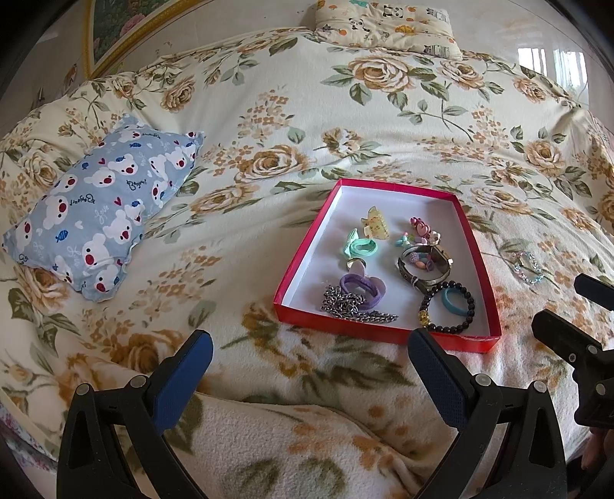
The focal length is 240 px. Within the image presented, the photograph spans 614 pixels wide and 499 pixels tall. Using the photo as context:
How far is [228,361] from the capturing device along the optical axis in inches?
8.34

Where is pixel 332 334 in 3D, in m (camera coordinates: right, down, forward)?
(0.019, 0.066, 0.210)

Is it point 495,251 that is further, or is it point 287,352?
point 495,251

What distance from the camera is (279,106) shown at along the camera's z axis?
51.1cm

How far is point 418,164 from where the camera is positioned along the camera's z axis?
0.49 meters

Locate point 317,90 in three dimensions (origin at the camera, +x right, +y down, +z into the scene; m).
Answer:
(0.015, -0.440, 0.487)

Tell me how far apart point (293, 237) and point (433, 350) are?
271mm

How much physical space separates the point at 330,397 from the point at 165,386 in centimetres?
15.4

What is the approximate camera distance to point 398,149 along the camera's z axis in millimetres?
535

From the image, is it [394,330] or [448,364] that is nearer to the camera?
[448,364]

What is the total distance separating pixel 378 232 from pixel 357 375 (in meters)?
0.19

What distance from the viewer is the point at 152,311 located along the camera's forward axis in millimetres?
276

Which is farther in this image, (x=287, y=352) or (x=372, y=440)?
(x=287, y=352)

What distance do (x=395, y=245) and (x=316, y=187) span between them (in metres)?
0.24

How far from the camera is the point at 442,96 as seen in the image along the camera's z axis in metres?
0.45

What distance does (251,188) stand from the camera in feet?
1.66

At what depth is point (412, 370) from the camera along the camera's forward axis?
17.2 cm
